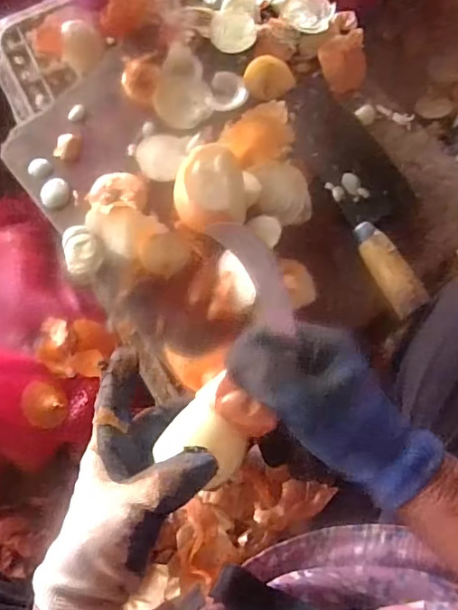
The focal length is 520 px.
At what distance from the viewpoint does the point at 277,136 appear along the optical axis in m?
0.54

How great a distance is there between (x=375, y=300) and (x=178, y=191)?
0.663 ft

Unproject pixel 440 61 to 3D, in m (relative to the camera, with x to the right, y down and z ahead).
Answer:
(0.335, -0.382, 0.967)

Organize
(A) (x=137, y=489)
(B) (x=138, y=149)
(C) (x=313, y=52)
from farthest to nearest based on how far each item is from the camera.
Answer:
(C) (x=313, y=52) > (B) (x=138, y=149) > (A) (x=137, y=489)

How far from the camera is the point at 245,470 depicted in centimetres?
59.1

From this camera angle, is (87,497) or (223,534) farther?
(223,534)

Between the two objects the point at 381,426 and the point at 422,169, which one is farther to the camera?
the point at 422,169

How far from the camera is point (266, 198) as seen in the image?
52.0 cm

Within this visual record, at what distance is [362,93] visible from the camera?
1.891 feet

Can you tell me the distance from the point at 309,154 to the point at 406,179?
98mm

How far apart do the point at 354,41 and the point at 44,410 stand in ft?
1.62

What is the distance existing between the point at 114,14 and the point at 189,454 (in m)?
0.47

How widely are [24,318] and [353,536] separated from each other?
445mm

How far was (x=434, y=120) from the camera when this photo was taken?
0.89 metres

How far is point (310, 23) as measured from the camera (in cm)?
59.2

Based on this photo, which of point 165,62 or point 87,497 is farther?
point 165,62

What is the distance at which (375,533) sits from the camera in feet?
1.31

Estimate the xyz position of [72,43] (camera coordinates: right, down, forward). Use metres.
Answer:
(-0.170, -0.272, 0.592)

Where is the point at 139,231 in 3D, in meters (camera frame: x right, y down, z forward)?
(-0.085, -0.065, 0.495)

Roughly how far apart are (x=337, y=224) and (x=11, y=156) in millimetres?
324

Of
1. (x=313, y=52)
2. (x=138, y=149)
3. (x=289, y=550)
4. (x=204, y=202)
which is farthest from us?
(x=313, y=52)

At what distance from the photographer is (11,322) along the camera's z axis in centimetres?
61.4

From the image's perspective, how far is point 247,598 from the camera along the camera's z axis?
0.33 metres
